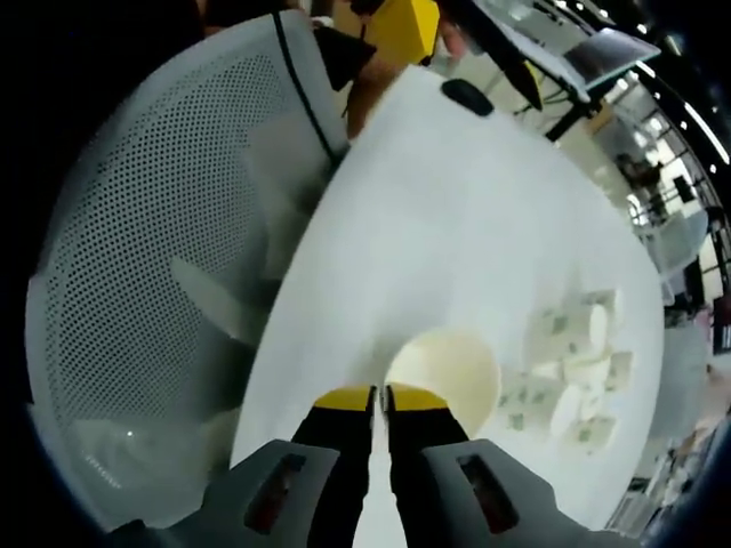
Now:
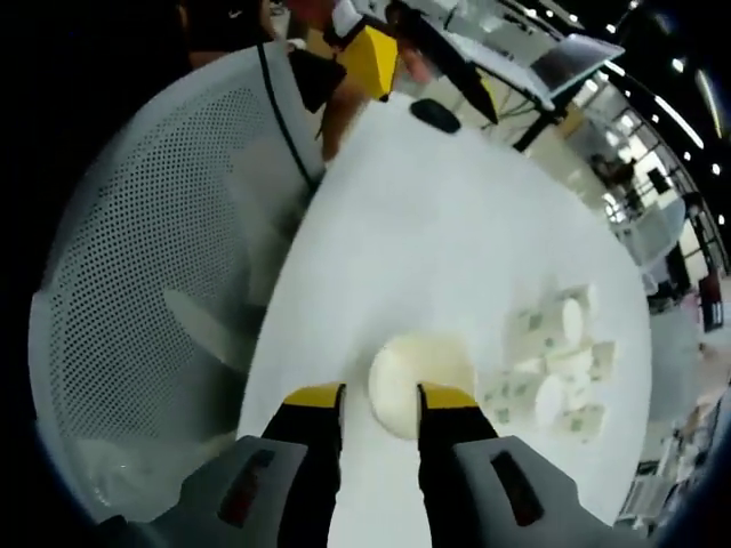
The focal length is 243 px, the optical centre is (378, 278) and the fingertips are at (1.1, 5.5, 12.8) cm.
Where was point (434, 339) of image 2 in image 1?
[455, 335]
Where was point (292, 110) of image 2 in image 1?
[314, 80]
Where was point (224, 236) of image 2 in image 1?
[238, 210]
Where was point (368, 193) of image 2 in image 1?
[394, 172]
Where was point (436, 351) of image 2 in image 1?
[456, 347]
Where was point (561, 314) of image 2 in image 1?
[588, 319]
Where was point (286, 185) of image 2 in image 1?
[307, 159]
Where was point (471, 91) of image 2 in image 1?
[512, 71]
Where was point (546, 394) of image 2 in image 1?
[565, 403]
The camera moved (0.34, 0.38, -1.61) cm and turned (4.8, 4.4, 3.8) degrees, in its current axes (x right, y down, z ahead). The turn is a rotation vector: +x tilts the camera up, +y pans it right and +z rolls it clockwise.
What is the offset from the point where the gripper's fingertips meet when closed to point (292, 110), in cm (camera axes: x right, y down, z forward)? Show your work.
In image 1: (314, 80)
Lens distortion: too large to triangulate
Depth by eye ~ 17.8 cm
Right of the camera ~ -8.0 cm
Down from the camera ~ -15.9 cm
From the fingertips = (right, down, depth) - fingertips = (-8.0, -15.9, 17.8) - (1.1, 5.5, 12.8) = (-9.1, -21.4, 5.0) cm
Between the fingers? no
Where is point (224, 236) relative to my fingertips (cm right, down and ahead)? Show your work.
In image 1: (238, 210)
Lens distortion: too large to triangulate
Depth by eye ~ 16.2 cm
Right of the camera ~ -12.1 cm
Down from the camera ~ -3.3 cm
From the fingertips = (right, down, depth) - fingertips = (-12.1, -3.3, 16.2) - (1.1, 5.5, 12.8) = (-13.2, -8.8, 3.4) cm
Between the fingers? no
